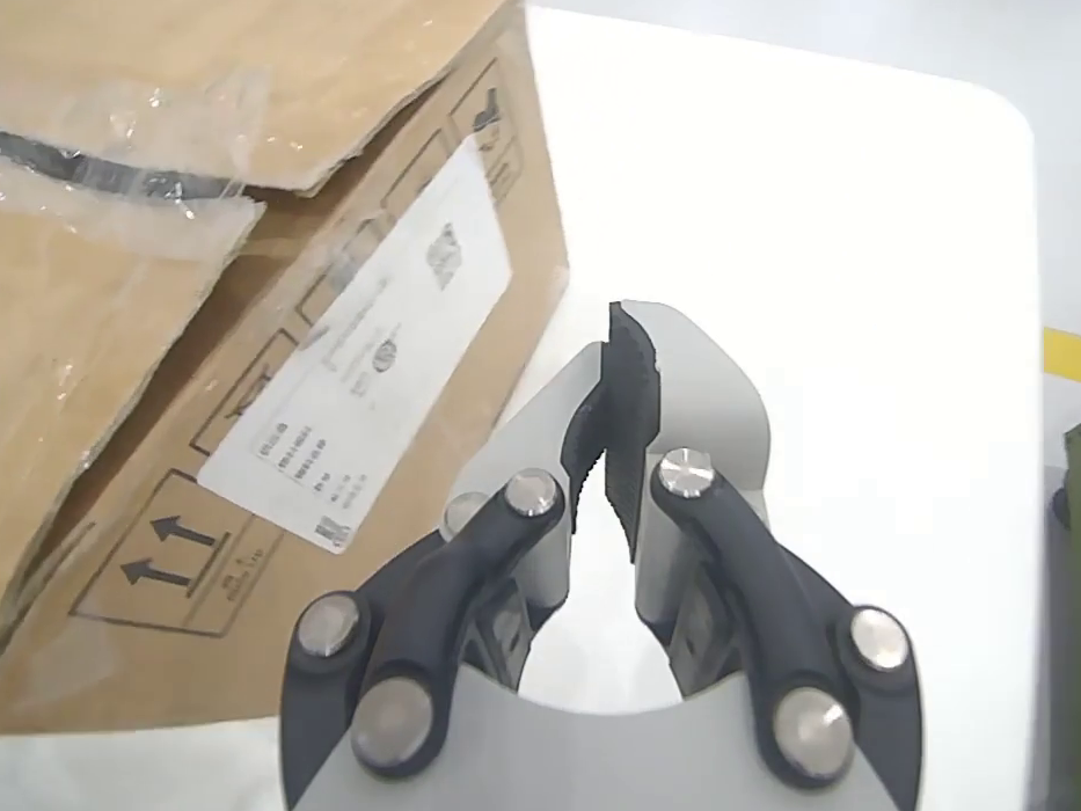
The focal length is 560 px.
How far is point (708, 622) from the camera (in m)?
0.079
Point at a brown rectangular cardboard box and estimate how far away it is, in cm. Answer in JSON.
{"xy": [87, 340], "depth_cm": 11.7}
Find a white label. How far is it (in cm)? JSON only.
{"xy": [314, 450], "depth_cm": 15.9}
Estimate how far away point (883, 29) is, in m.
1.452
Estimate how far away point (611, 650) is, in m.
0.234
